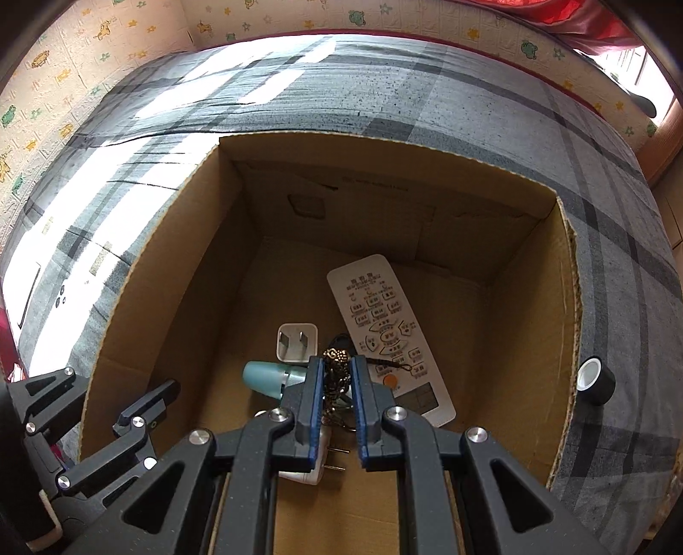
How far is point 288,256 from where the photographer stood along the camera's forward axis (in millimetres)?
226

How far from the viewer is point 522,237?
0.133 m

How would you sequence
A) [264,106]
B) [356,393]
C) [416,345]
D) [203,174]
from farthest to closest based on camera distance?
1. [264,106]
2. [416,345]
3. [203,174]
4. [356,393]

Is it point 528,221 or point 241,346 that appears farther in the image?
point 241,346

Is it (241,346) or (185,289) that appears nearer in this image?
(185,289)

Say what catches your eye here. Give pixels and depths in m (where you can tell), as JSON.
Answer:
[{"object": "keychain", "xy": [335, 374], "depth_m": 0.122}, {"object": "black tape roll", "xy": [595, 379]}, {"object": "bottle", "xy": [267, 377], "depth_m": 0.164}, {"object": "box", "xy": [170, 265], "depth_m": 0.131}, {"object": "bed", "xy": [469, 94], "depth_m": 0.324}]

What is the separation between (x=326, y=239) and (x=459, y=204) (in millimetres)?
113

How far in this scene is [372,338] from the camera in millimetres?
171

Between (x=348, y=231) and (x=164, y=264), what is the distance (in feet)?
0.432

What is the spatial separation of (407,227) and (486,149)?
228 mm

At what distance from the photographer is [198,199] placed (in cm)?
14.0

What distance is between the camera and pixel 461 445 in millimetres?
62

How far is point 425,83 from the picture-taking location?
338mm

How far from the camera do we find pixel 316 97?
13.38 inches

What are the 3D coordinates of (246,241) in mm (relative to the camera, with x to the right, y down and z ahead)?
(-75, -46, 207)

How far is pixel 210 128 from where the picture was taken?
34.2cm

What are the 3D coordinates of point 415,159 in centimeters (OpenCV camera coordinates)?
(4.1, -7.1, 11.9)

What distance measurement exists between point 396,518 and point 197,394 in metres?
0.185
